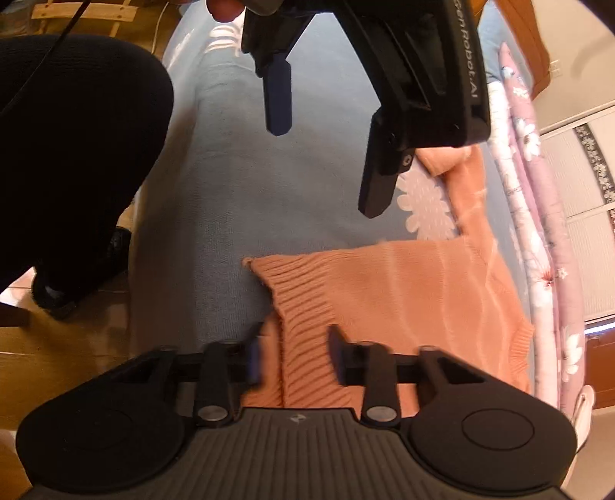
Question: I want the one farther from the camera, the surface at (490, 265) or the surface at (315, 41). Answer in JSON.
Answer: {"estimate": "surface at (490, 265)"}

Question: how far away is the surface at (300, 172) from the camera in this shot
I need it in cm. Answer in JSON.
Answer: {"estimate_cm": 21.1}

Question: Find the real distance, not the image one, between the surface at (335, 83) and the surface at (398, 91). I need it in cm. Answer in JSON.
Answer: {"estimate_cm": 21.2}

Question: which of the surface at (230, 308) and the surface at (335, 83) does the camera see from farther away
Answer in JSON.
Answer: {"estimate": "surface at (335, 83)"}

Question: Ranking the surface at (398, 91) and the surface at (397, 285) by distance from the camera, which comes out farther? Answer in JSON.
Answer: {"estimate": "surface at (397, 285)"}

